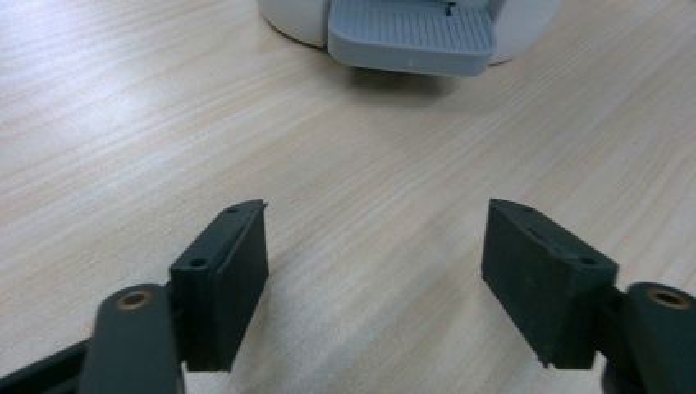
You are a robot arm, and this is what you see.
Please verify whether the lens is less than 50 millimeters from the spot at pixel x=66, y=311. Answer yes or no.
no

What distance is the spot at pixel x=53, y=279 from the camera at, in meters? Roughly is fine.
0.11 meters

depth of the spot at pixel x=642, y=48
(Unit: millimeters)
212 millimeters

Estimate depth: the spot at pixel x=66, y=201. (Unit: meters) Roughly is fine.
0.12 meters

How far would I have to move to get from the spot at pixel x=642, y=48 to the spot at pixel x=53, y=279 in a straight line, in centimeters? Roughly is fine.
31 centimeters

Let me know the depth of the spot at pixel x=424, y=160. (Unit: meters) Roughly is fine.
0.15 meters

